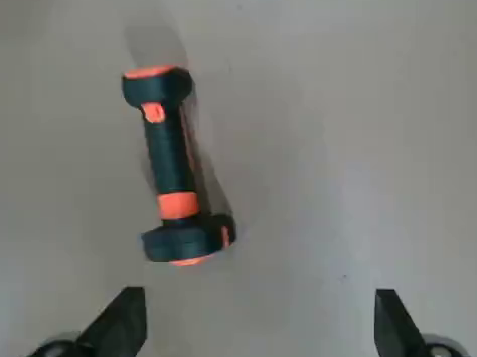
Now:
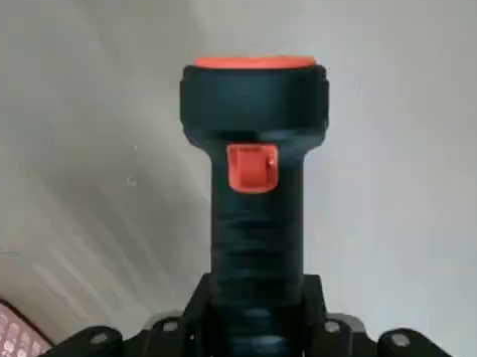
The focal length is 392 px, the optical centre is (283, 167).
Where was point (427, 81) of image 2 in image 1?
[433, 297]
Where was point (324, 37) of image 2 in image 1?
[348, 255]
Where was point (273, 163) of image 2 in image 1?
moved
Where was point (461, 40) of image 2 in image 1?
[461, 268]
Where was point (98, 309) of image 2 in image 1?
out of view
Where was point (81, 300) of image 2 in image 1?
out of view
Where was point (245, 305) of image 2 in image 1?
moved
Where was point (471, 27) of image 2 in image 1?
[469, 259]
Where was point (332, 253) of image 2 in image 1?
out of view
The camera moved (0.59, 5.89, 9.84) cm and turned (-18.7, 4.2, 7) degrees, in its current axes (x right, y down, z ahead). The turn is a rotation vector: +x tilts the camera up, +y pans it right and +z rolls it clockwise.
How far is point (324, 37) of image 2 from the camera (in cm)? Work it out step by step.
Match in image 1: (348, 255)
Lens distortion: small
Without the rotation = (348, 255) rotated by (18.7, -4.2, -7) degrees = (320, 119)
Shift in y = 119 - 37 = 82 px
Pixels from centre = 119 - 167 = -48 px
Depth = (focal length * move down - pixels from centre * move ahead) / shift = (392 * 5.89 - (-48) * 9.84) / 82 = (2308.88 - (-472.32)) / 82 = 2781.2 / 82 = 33.9 cm
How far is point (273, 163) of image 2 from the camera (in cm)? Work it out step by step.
Match in image 1: it moved, so can't triangulate
Depth ~ 11.3 cm
